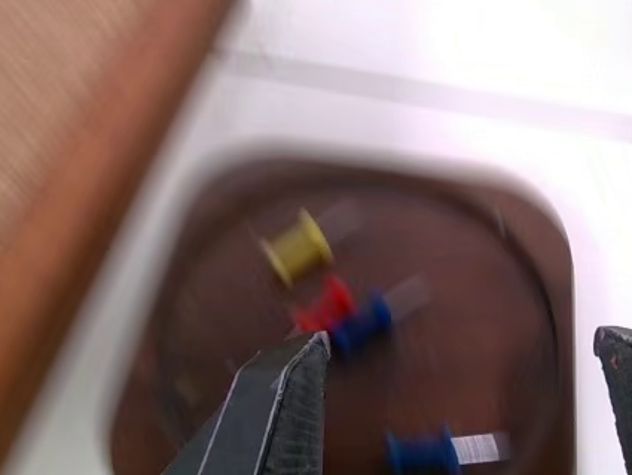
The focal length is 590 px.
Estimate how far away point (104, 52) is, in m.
0.165
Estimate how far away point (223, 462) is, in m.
0.064
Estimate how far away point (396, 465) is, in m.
0.113
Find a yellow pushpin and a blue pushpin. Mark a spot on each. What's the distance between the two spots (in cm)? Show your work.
Yellow pushpin: at (304, 247), depth: about 13.8 cm
Blue pushpin: at (439, 454), depth: about 11.4 cm
Gap across the image: about 5.3 cm
Depth gap = 13.8 - 11.4 = 2.4 cm
Total distance = sqrt(gap across the image^2 + depth gap^2) = sqrt(5.3^2 + 2.4^2) = 5.8 cm
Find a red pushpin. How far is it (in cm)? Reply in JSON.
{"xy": [333, 307], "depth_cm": 13.1}
